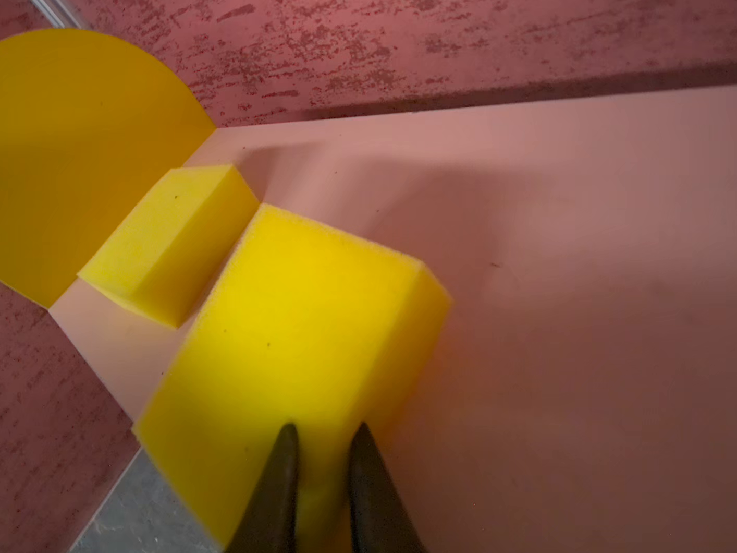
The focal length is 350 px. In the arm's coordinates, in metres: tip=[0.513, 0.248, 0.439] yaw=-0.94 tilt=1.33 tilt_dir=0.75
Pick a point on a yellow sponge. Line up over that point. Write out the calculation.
Yellow sponge: at (301, 321)
Where the gripper would land: (314, 445)
Gap right in the picture ≈ 0.005 m (measured in the arm's xy plane; from this camera angle, the point appears left of the landing spot)
Gap up in the picture ≈ 0.025 m
Picture right, in the arm's axes = (cos(yaw), sin(yaw)) = (cos(-0.94), sin(-0.94)) = (0.590, -0.808)
Picture up, in the arm's axes = (-sin(yaw), cos(yaw)) = (0.808, 0.590)
Move = gap right * picture right + gap up * picture up = 0.005 * (0.590, -0.808) + 0.025 * (0.808, 0.590) = (0.023, 0.011) m
Target = tip + move = (0.513, 0.248) + (0.023, 0.011) = (0.536, 0.259) m
Distance to move = sqrt(0.023^2 + 0.011^2) = 0.025 m
Lined up to begin with (within 0.02 m)? 0.025 >= 0.02, so no
